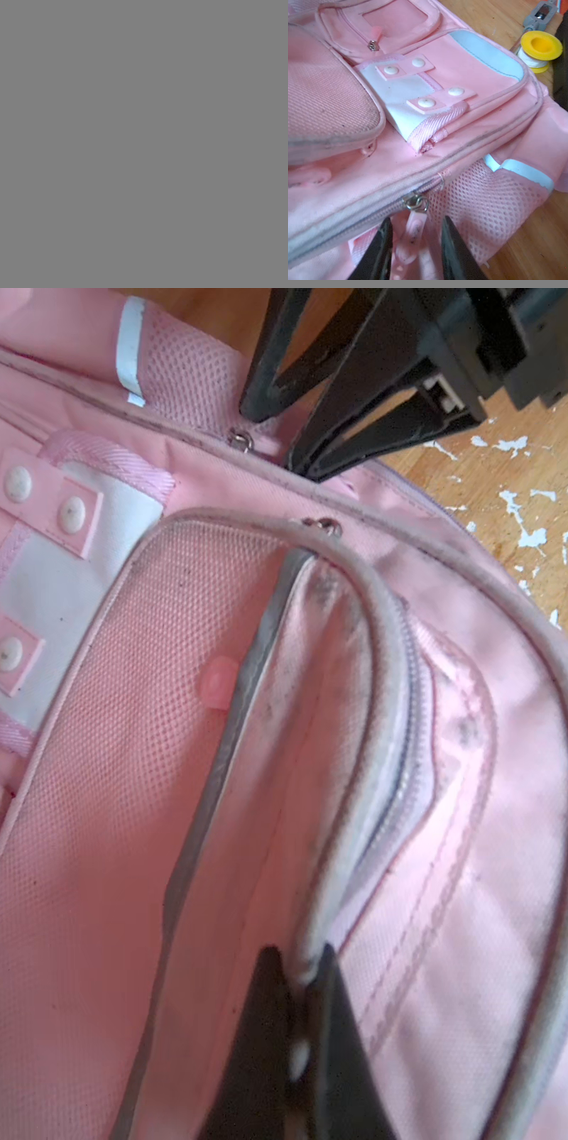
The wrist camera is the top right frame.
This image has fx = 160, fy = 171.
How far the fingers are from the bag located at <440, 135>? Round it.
Close to 0.05 metres.
